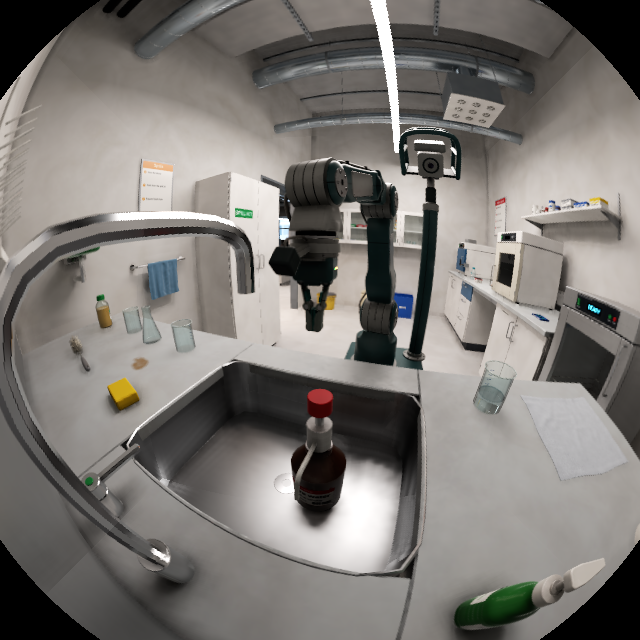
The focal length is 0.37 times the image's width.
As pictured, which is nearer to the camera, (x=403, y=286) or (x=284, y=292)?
(x=403, y=286)

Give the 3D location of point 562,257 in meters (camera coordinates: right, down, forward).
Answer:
(2.147, -0.553, 1.211)

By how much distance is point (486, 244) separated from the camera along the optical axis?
3.365 metres

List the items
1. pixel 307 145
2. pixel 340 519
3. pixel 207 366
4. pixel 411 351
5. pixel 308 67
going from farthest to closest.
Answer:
pixel 307 145 > pixel 308 67 > pixel 411 351 > pixel 207 366 > pixel 340 519

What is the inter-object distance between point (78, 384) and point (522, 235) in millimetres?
2730

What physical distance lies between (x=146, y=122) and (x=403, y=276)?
4.294m

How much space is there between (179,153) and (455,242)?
4243 mm

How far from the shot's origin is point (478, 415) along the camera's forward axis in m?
0.420

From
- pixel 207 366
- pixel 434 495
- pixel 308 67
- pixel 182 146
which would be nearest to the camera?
pixel 434 495

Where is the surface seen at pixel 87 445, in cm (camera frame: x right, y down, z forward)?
(-48.2, 26.0, 25.8)

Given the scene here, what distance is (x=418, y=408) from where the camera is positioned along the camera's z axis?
1.576 feet

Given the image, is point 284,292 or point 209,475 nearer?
point 209,475

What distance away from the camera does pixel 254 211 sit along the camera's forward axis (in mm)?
1935

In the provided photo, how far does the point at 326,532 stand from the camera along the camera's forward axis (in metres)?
0.347

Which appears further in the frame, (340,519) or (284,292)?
(284,292)

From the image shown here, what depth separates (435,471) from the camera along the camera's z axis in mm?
305

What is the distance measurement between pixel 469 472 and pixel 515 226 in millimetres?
3484

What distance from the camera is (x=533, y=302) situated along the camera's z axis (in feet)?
4.738

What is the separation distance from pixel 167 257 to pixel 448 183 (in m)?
4.377

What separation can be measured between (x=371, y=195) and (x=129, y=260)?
1672 mm

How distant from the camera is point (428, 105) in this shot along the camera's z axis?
8.696ft

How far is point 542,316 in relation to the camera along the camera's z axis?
3.814 ft

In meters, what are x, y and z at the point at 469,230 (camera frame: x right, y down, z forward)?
(2.696, -1.614, 3.407)
